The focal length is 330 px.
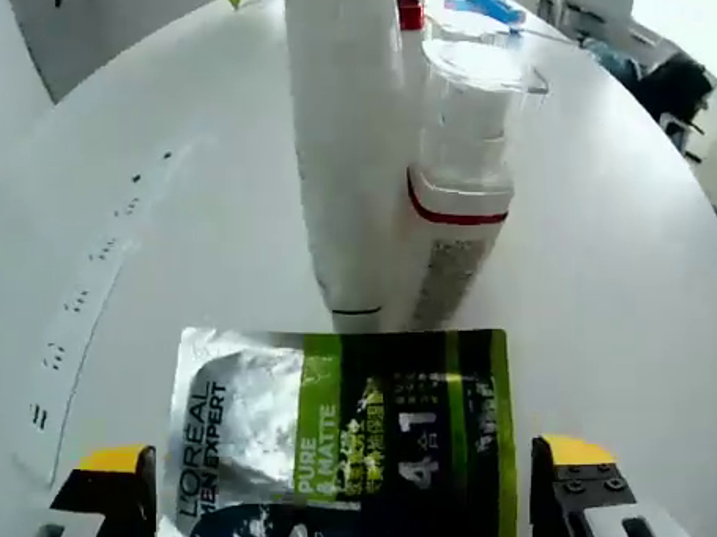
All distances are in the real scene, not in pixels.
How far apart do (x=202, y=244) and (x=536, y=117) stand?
0.315 m

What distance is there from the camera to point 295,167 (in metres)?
0.221

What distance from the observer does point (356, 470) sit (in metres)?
0.113

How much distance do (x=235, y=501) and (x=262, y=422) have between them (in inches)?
1.47

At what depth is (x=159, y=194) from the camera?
0.216 m

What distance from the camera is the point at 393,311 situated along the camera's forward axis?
0.122 m

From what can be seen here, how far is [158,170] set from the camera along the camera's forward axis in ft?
0.768

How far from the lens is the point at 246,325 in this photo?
0.506 ft

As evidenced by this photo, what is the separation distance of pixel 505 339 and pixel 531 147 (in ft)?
0.599

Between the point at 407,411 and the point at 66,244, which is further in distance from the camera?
the point at 66,244

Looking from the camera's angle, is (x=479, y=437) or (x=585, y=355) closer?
(x=479, y=437)

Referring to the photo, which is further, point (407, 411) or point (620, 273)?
point (620, 273)

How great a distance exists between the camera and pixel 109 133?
0.972ft

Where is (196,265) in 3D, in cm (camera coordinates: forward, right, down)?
(17.7, -9.3, -0.3)

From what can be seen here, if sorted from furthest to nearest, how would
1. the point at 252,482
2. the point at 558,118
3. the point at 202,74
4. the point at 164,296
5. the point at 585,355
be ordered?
the point at 202,74 → the point at 558,118 → the point at 164,296 → the point at 585,355 → the point at 252,482

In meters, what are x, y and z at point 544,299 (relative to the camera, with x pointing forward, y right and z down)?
(0.161, 0.101, 0.015)

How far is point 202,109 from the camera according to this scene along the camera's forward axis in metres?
0.291

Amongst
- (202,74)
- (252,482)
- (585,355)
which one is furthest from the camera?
(202,74)

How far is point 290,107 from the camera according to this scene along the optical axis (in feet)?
0.904

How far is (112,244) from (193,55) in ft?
1.413

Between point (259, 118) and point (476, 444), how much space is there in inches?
11.30

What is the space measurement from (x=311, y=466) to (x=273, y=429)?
0.074ft

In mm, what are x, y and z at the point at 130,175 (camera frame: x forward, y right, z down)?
(236, -198, -86)
